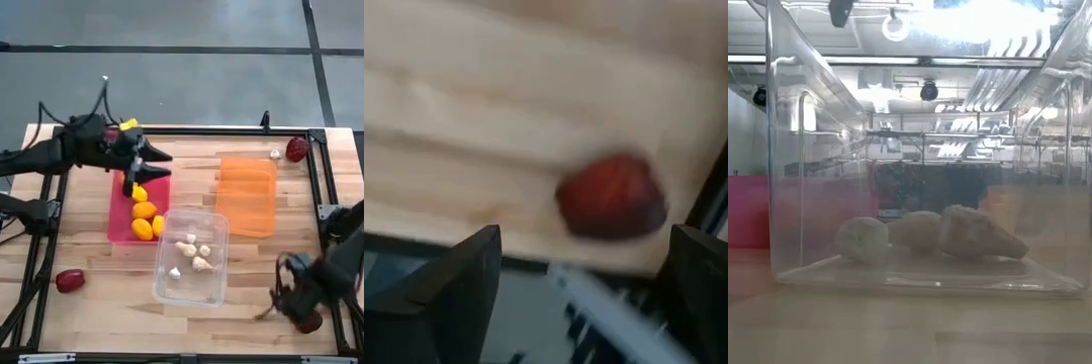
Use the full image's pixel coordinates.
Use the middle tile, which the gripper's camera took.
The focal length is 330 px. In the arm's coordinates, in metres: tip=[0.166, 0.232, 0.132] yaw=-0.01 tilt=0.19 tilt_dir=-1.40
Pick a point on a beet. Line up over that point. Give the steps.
Beet: pixel (611, 195)
Where the gripper would land: (569, 103)
Gap right in the picture ≈ 0.029 m
Gap up in the picture ≈ -0.055 m
Picture right, in the arm's axes = (cos(yaw), sin(yaw)) = (cos(-0.01), sin(-0.01)) = (1.000, -0.010)
Picture up, in the arm's axes = (-sin(yaw), cos(yaw)) = (0.010, 1.000)
Move = gap right × picture right + gap up × picture up = 0.029 × (1.000, -0.010) + (-0.055) × (0.010, 1.000) = (0.028, -0.055) m
New position = tip + move = (0.166, 0.232) + (0.028, -0.055) = (0.194, 0.177) m
Distance to move = √(0.028² + (-0.055)²) = 0.062 m
Lined up before moving (within 0.02 m)? 0.062 ≥ 0.02, so no
